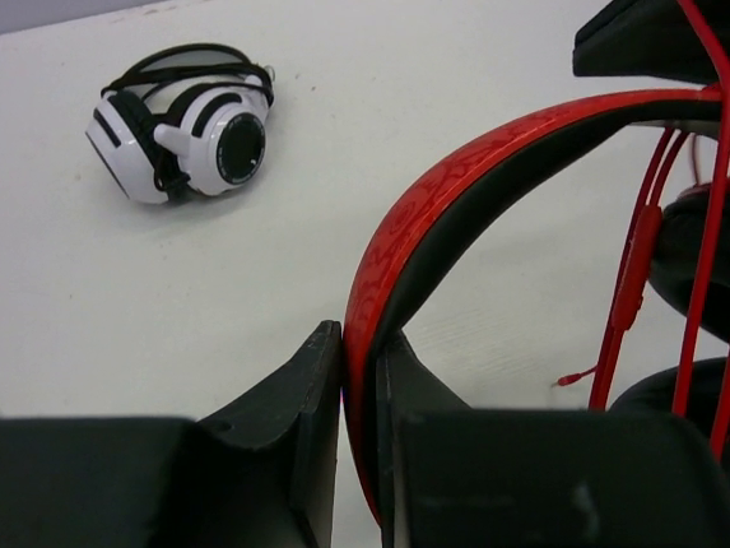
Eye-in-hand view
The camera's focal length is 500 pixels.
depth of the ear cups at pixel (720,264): 14 centimetres
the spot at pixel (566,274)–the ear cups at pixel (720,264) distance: 32 centimetres
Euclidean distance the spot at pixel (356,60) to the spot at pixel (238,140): 21 centimetres
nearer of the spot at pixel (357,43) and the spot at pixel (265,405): the spot at pixel (265,405)
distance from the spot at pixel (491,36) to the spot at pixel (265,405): 62 centimetres
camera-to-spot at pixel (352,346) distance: 12 centimetres
